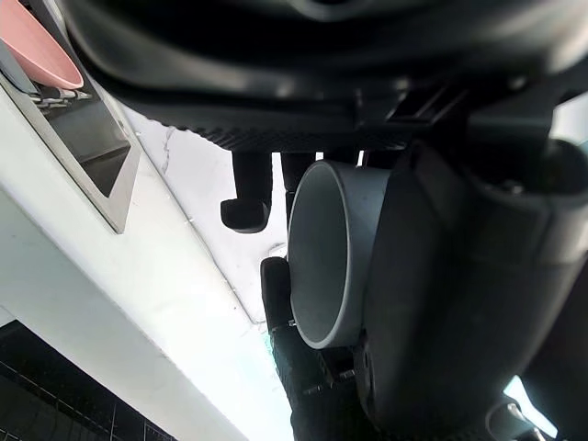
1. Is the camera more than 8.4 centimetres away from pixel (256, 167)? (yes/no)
yes
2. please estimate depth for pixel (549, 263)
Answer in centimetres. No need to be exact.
4
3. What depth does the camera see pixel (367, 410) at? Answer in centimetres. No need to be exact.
8
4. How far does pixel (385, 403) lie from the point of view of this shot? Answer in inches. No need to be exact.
3
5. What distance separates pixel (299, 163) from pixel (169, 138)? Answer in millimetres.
549
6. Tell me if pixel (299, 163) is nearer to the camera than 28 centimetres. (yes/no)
yes
